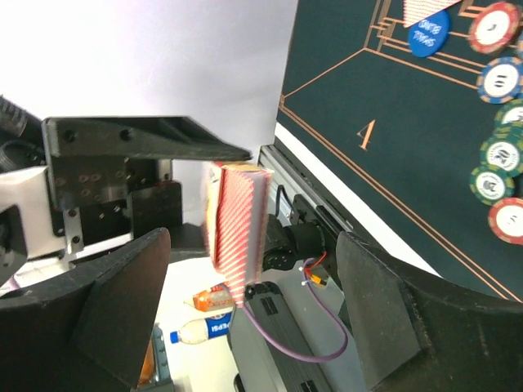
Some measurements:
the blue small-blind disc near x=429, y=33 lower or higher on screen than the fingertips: Higher.
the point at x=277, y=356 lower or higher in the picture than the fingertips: Lower.
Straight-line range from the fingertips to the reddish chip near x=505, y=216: 251 mm.
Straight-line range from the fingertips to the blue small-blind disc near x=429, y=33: 327 mm.
